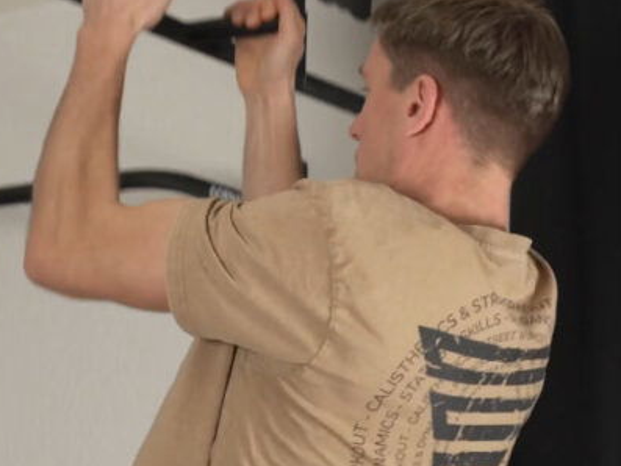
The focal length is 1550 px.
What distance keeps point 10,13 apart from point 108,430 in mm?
812

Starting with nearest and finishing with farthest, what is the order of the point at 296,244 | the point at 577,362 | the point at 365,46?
1. the point at 296,244
2. the point at 577,362
3. the point at 365,46

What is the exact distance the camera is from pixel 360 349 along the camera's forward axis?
1.48 metres

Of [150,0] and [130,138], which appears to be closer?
[150,0]

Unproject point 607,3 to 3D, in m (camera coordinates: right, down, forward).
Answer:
(0.42, -0.32, 2.17)

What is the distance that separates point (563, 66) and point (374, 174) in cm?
24

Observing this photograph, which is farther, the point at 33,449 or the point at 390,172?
the point at 33,449

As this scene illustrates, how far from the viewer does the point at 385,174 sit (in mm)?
1661

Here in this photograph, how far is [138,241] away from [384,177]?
0.99 ft

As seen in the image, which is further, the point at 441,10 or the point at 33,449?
the point at 33,449

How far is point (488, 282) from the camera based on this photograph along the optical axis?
157cm

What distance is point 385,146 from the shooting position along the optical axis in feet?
5.45

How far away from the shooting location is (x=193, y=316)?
1482 mm

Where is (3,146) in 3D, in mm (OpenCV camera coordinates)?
(-553, -157, 2808)

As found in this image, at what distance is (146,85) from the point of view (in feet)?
8.69

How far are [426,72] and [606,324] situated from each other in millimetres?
575

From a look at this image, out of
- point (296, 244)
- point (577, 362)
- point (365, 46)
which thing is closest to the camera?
point (296, 244)

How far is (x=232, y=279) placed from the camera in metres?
1.46

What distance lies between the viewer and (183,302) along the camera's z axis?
148cm

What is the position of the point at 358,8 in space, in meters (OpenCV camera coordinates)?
(0.08, -0.36, 2.44)

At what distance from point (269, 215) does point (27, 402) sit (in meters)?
1.31

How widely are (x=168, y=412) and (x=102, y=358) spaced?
100 centimetres

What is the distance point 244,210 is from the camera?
150 centimetres
